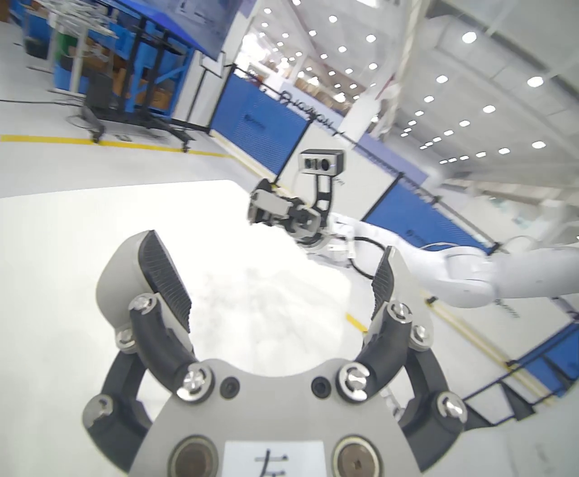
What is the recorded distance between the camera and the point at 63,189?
3.899ft

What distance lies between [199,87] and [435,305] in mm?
4362

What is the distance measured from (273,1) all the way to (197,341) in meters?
6.438

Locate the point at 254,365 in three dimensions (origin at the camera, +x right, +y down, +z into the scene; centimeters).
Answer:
(-4.1, 19.7, 33.1)

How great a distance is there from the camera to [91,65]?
6.932ft

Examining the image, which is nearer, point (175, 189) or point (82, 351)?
point (82, 351)

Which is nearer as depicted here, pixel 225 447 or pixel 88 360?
pixel 225 447

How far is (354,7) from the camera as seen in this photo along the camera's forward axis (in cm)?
364.8

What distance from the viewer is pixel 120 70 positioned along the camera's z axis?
224.7 centimetres

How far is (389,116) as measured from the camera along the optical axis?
18.061ft

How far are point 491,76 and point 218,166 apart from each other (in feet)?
16.821

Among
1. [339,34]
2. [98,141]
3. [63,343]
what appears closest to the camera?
[63,343]

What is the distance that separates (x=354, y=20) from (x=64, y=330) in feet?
19.755

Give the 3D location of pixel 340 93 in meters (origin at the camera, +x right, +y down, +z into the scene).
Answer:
(1.601, -3.915, 5.679)

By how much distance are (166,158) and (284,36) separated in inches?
200.54

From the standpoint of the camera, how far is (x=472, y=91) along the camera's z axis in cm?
406.0

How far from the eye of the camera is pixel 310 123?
284.9 cm

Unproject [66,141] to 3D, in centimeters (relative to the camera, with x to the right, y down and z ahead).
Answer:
(-160.3, -72.4, 149.4)

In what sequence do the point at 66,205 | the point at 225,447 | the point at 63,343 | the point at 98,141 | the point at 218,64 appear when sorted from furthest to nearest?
the point at 218,64
the point at 98,141
the point at 66,205
the point at 63,343
the point at 225,447

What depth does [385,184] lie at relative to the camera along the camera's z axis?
2.776 meters

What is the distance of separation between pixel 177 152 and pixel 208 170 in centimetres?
36.9

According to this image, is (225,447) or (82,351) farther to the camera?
(82,351)

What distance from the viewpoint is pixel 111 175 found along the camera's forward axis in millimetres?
1502
